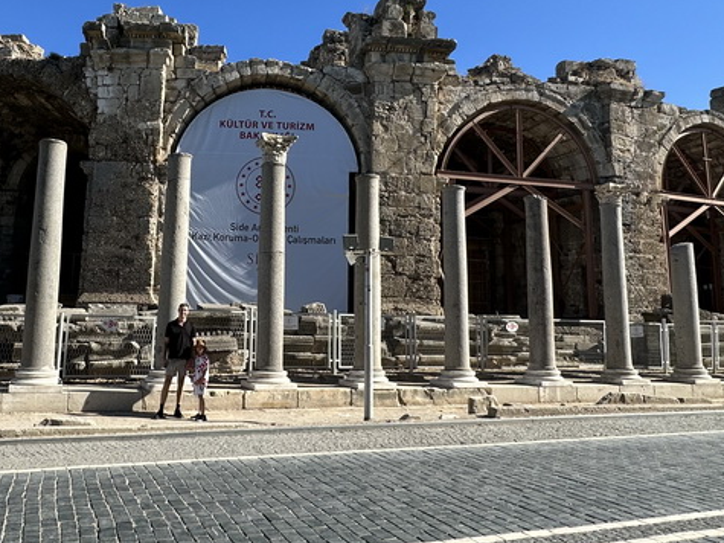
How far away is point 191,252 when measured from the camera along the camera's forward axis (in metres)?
15.6

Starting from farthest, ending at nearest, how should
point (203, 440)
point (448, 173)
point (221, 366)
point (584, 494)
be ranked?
point (448, 173) → point (221, 366) → point (203, 440) → point (584, 494)

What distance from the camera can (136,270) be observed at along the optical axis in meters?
15.5

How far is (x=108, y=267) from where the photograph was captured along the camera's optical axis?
15.5 meters

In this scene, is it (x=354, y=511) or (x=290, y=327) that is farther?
(x=290, y=327)

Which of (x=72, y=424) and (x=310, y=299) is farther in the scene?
(x=310, y=299)

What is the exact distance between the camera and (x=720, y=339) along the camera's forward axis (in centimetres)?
1885

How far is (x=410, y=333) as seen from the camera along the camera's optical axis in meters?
15.1

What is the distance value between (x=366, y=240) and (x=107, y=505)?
24.4 ft

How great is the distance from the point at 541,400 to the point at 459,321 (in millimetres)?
1779

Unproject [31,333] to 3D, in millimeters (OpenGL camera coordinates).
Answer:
(-4718, -874, -9008)

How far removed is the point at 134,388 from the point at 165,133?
8177mm

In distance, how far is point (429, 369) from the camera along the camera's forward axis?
51.0 ft

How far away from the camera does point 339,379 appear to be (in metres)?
12.2

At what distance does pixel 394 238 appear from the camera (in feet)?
56.4

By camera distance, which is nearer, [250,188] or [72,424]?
[72,424]

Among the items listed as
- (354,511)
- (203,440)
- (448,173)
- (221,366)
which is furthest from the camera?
(448,173)

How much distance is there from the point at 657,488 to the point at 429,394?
543cm

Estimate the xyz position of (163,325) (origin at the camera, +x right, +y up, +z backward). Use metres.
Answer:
(-3.15, -0.83, -10.26)

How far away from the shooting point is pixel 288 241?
16.2 m

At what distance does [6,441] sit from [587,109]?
1888 cm

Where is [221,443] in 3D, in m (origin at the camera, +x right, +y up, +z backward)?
(-1.57, -1.84, -7.30)

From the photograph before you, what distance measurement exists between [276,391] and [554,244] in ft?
57.3
